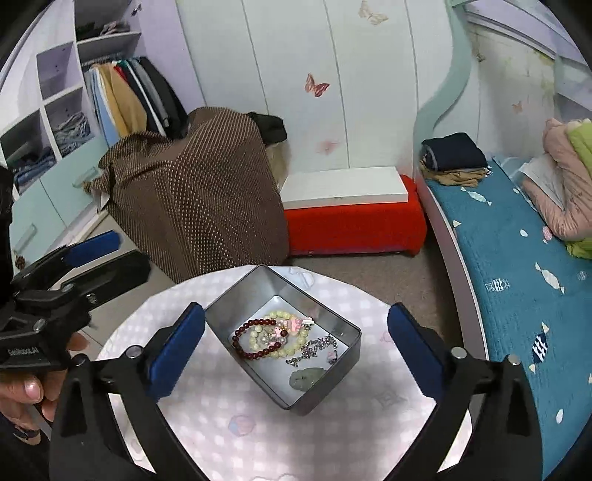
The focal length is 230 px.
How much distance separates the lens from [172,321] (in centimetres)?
30.7

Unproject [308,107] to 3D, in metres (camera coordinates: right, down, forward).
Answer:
(0.065, -0.693, 1.046)

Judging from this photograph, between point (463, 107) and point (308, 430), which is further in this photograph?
point (463, 107)

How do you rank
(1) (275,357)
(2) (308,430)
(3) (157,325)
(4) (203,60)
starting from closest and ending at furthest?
(2) (308,430) < (1) (275,357) < (3) (157,325) < (4) (203,60)

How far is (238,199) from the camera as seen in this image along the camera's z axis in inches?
30.15

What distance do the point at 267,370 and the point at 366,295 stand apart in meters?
0.15

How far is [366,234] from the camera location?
1.10 m

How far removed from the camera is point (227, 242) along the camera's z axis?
2.238 ft

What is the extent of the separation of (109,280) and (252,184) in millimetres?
800

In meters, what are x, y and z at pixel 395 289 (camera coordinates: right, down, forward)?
(0.496, 0.241, 1.038)

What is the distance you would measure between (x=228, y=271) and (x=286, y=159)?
105.0 cm

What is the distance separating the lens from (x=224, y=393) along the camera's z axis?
214 millimetres

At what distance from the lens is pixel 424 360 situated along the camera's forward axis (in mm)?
68

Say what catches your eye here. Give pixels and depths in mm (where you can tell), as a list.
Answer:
- round table (222, 407): 201 mm
- silver chain (314, 346)
- dark red bead bracelet (240, 342)
- wardrobe (55, 129)
- grey metal tin (335, 383): 192 mm
- pale yellow bead bracelet (292, 347)

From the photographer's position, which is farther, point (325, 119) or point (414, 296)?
point (325, 119)

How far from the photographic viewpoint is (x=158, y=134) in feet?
2.76

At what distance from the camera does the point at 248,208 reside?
0.83m

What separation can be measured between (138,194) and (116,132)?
1.283ft
